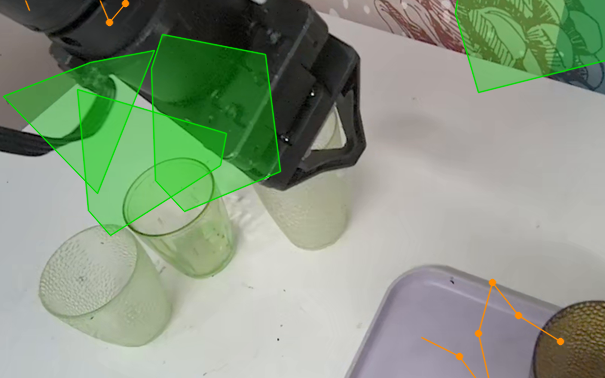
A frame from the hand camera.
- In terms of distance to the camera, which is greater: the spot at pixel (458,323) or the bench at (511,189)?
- the bench at (511,189)
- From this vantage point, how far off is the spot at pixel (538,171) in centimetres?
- approximately 44.2 cm
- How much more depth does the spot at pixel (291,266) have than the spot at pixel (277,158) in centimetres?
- approximately 22.5 cm
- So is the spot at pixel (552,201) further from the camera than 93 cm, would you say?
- no
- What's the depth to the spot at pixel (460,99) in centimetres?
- approximately 51.7 cm
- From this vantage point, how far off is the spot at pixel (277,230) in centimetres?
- approximately 47.0 cm
